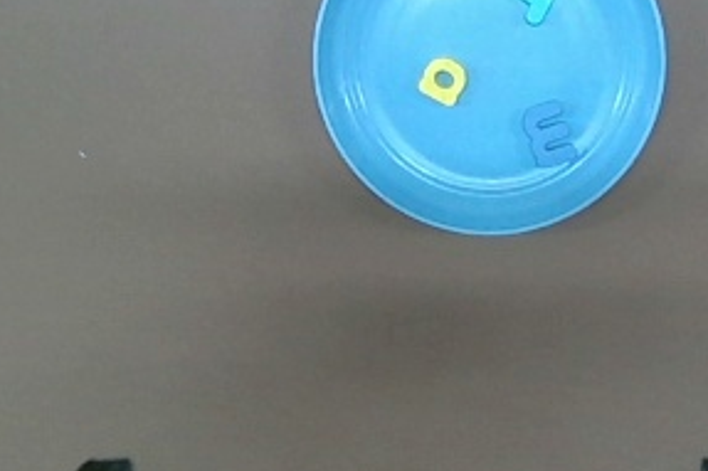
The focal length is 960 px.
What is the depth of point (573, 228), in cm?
57.8
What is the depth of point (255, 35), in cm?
56.3
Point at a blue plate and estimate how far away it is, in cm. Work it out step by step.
Pixel: (487, 33)
Edges: (314, 59), (664, 59)
Size in pixels = 664 − 314 = 350 px
True size ≈ 19.9 cm
Depth = focal length × true size / size in pixels = 960 × 19.9 / 350 = 54.6 cm
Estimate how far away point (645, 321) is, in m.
0.586
